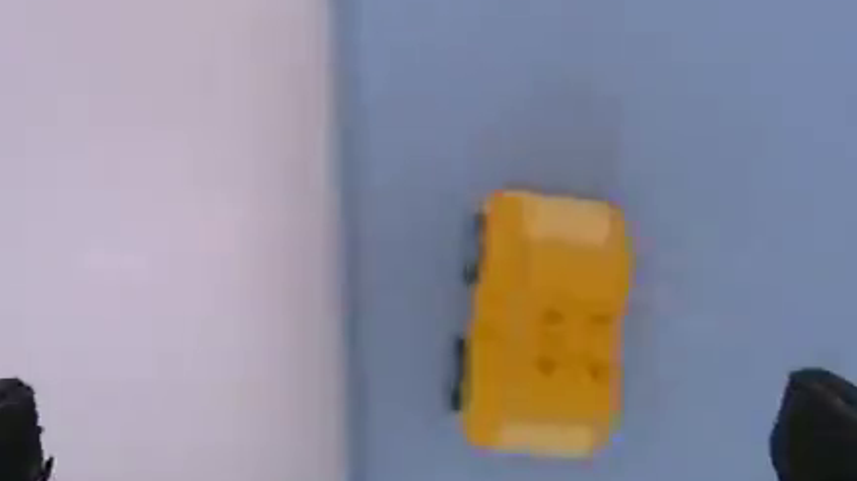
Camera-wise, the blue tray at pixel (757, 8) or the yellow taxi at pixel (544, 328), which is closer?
The yellow taxi.

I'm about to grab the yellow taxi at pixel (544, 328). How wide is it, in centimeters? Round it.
Roughly 6 centimeters.

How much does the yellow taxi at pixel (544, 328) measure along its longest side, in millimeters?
Roughly 93 millimeters.

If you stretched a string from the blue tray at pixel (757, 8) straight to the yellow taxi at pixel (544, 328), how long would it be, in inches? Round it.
Roughly 7 inches.

